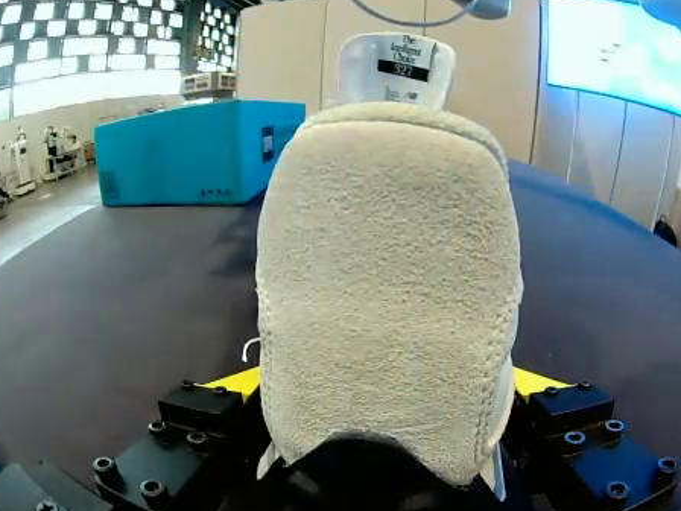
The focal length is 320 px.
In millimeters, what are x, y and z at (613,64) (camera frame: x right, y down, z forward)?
(1498, -1097, 1074)

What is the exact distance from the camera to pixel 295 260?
2.80 inches

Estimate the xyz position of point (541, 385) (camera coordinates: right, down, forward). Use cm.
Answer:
(6.2, 4.2, 8.1)

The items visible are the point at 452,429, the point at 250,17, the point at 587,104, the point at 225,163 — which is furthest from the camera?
the point at 250,17

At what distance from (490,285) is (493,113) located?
225.3 cm

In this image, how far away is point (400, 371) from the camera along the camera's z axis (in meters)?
0.065

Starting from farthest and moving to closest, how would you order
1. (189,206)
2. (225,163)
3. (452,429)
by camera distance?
1. (189,206)
2. (225,163)
3. (452,429)

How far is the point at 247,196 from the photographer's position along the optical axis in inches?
16.89

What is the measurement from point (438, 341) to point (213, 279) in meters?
0.221

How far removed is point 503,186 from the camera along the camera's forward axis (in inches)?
2.51

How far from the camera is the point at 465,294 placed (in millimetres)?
64

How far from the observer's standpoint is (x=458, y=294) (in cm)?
6.4

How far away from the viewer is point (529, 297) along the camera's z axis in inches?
8.32

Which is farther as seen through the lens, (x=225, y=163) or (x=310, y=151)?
(x=225, y=163)

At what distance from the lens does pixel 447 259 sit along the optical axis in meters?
0.064

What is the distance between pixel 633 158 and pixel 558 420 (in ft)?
9.045

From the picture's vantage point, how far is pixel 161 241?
1.042 ft

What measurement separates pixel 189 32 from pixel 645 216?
7247mm

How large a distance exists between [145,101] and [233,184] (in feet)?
18.724

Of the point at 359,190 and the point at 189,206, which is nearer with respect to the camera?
the point at 359,190

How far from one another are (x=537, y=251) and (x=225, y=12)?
7107mm

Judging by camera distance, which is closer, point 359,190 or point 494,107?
point 359,190

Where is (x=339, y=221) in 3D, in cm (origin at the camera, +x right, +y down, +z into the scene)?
(0.0, -0.7, 6.8)
